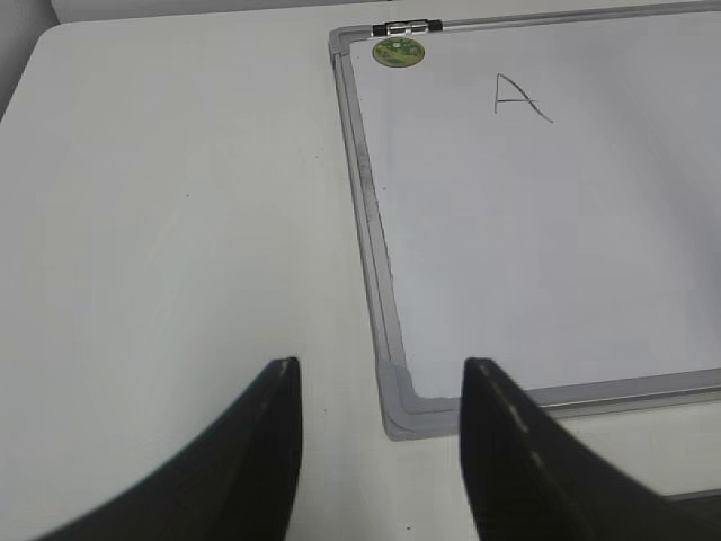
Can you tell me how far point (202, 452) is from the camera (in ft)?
0.267

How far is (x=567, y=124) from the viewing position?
20.27 inches

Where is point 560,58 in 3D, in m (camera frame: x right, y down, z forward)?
(0.207, -0.201, 0.578)

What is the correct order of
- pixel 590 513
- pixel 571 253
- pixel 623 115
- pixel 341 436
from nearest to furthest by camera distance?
pixel 590 513, pixel 341 436, pixel 571 253, pixel 623 115

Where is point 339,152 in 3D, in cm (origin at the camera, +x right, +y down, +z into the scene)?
(-1.9, -9.0, 50.0)

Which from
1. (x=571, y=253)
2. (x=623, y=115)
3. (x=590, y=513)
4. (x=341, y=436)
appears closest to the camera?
(x=590, y=513)

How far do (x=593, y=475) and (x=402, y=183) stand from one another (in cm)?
40.7

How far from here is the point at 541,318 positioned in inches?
15.39

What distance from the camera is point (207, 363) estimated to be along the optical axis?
375 mm

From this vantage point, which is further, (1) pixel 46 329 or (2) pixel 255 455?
(1) pixel 46 329

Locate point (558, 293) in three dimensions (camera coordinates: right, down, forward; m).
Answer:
(0.143, 0.030, 0.403)

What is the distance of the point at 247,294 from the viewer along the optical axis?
1.340ft

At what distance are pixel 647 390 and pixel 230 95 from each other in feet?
1.444

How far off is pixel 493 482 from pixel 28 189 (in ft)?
1.624

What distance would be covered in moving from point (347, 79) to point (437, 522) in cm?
41.0

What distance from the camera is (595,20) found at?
61.9 centimetres

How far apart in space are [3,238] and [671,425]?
1.636ft

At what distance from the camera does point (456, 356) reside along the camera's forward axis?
0.373 m

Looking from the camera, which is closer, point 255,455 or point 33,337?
point 255,455

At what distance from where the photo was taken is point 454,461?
13.20 inches

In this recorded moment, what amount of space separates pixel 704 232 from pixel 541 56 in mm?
250

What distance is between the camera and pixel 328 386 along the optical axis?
1.195 ft

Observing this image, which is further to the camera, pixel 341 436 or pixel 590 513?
pixel 341 436
